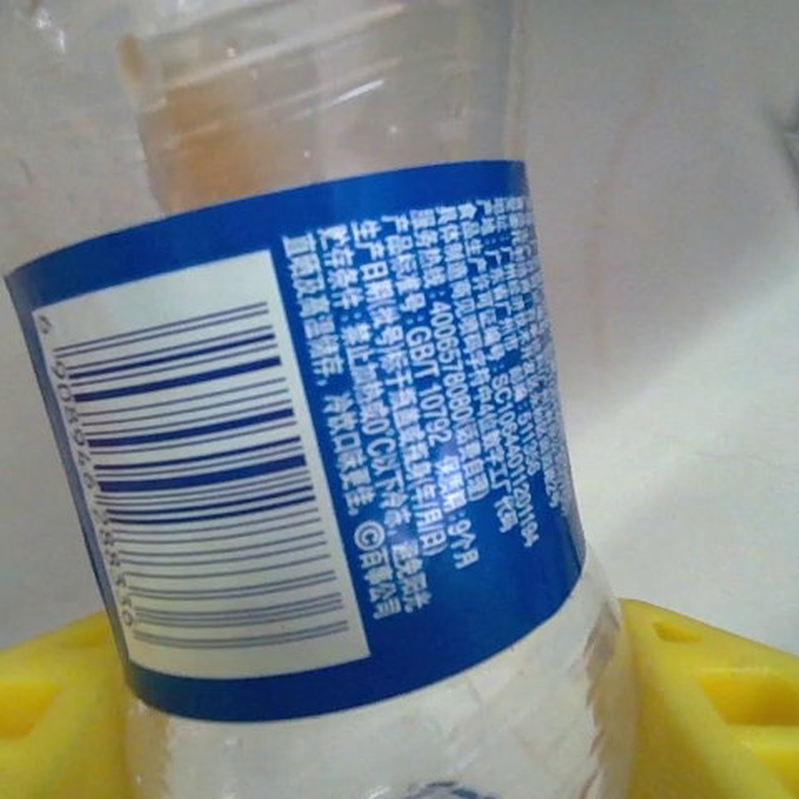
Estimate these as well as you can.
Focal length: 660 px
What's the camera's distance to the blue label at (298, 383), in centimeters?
5.0 centimeters
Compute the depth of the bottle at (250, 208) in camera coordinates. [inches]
1.9 inches
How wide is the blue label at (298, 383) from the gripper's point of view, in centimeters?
4.9 centimeters
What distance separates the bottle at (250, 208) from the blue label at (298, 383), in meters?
0.014 meters
